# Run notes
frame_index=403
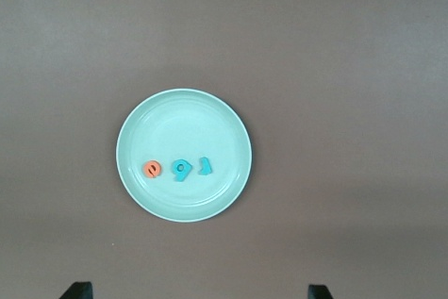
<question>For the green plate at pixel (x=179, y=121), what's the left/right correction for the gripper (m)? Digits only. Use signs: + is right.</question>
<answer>-0.058</answer>
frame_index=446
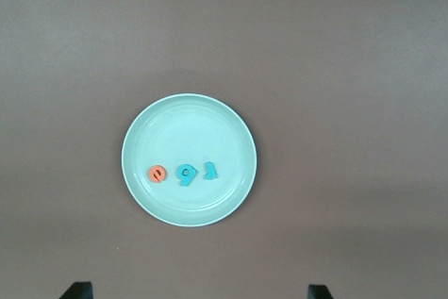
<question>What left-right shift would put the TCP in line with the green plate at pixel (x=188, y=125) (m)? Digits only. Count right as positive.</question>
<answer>-0.045</answer>
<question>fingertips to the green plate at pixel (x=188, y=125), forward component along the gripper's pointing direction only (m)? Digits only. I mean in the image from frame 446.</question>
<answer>0.396</answer>
